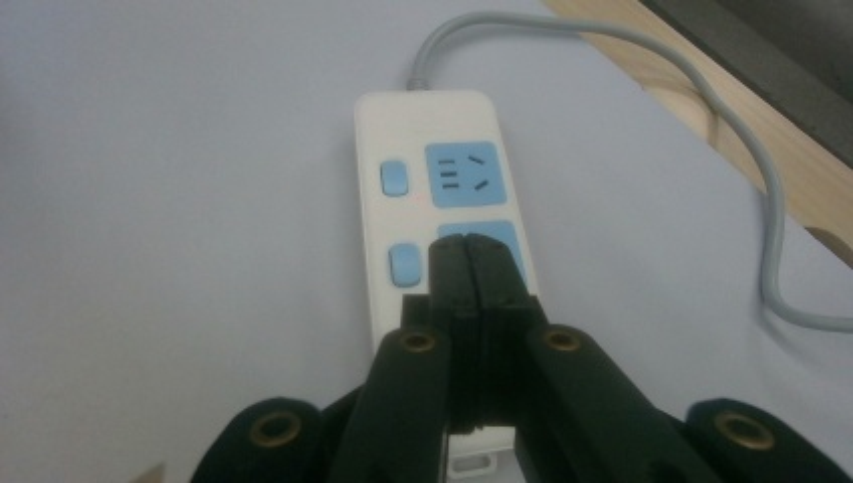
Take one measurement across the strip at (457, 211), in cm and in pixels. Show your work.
True span ~ 7.0 cm
Edges: (363, 222), (517, 205)
Span in pixels = sqrt((517 - 363)**2 + (222 - 205)**2) = 155 px
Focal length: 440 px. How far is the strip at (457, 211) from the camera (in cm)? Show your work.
Depth = focal length * true span / span in pixels = 440 * 7.0 / 155 = 19.9 cm
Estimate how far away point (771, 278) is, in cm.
22.9
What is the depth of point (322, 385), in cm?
18.7
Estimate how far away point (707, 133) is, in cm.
29.8
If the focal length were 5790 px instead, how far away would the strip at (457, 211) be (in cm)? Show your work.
Depth = focal length * true span / span in pixels = 5790 * 7.0 / 155 = 261.5 cm
